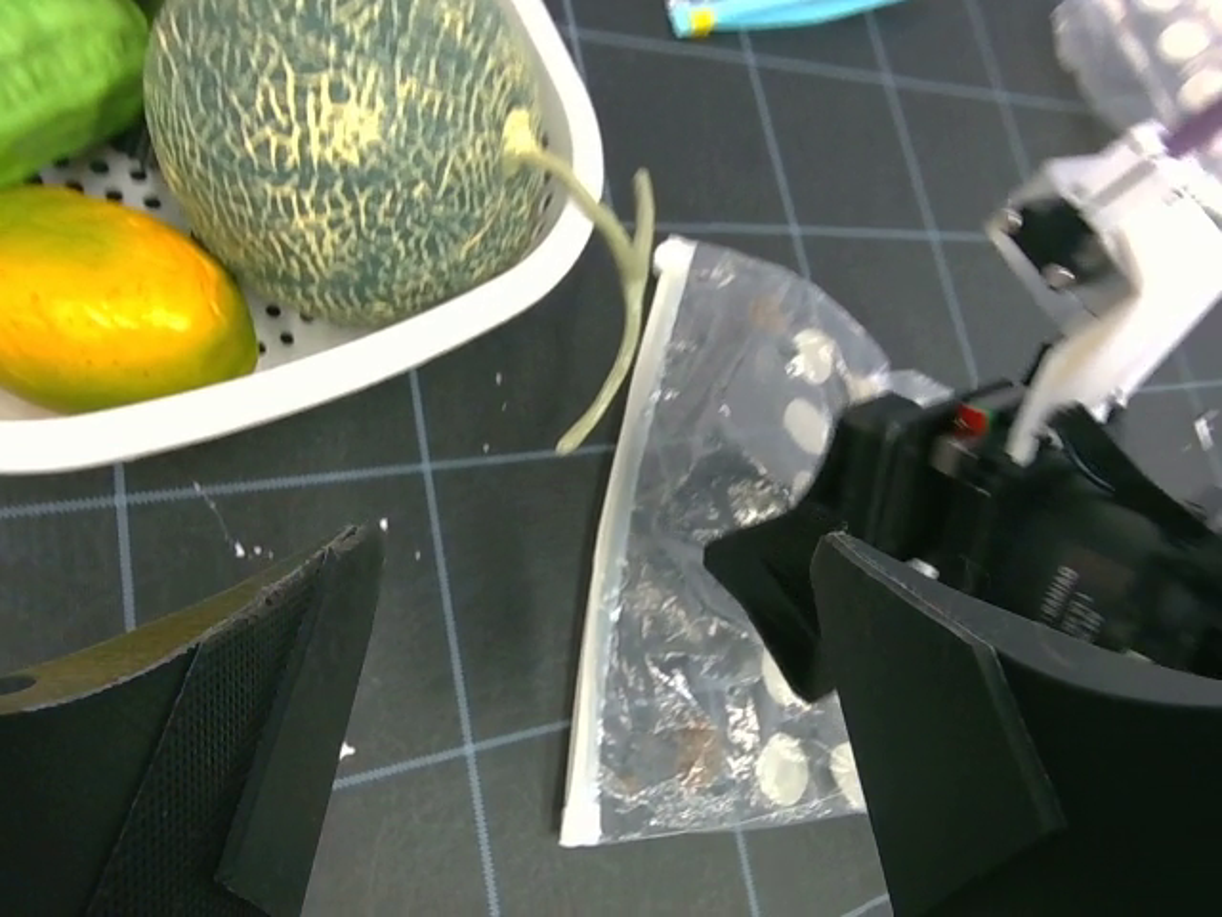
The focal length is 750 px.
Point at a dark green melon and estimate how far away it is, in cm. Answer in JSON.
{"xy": [329, 132], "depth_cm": 18.8}
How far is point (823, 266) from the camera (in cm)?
40.5
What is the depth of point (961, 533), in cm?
19.8
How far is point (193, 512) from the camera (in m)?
0.260
